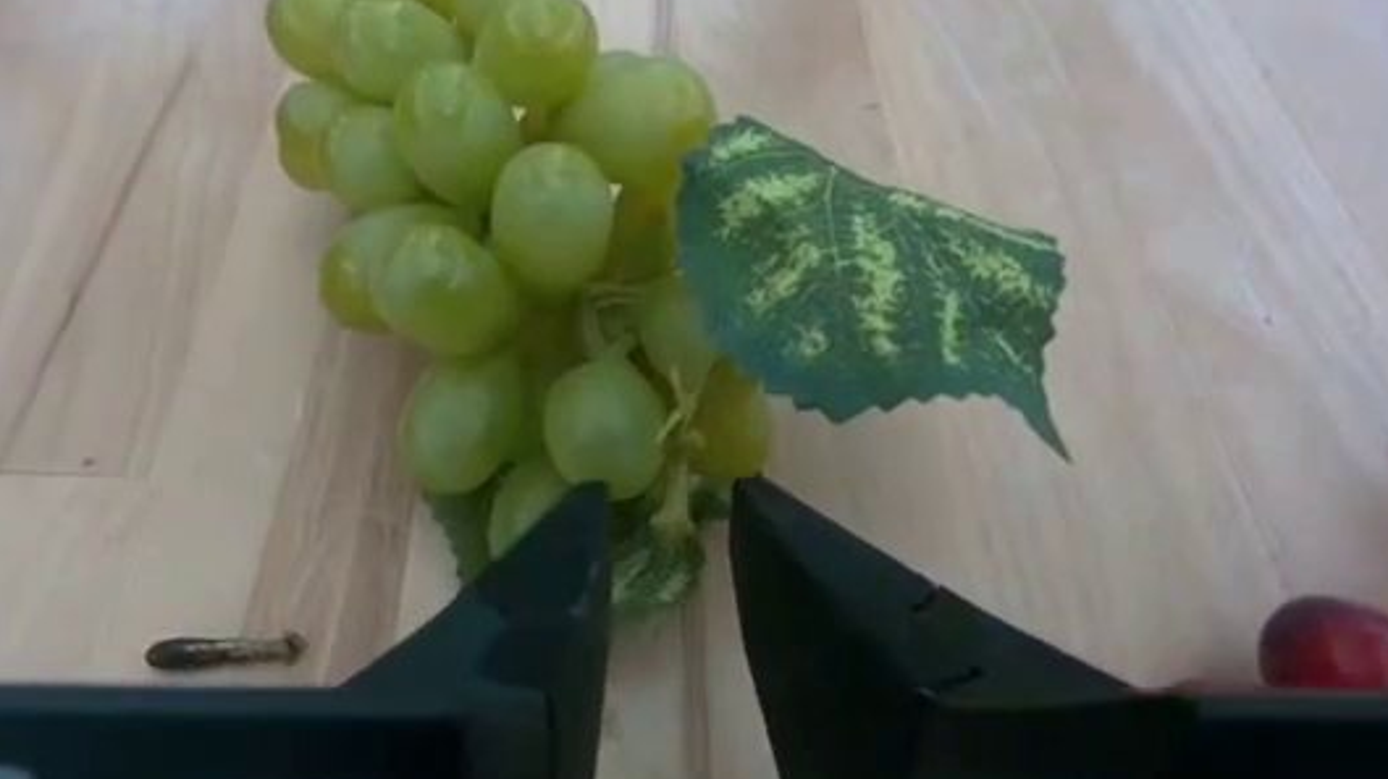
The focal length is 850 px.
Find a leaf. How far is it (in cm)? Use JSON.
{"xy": [877, 295], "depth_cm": 9.2}
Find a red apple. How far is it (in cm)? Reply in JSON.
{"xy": [1336, 646], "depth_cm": 10.9}
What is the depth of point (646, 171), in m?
0.116
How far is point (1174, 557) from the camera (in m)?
0.135
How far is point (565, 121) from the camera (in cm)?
12.1
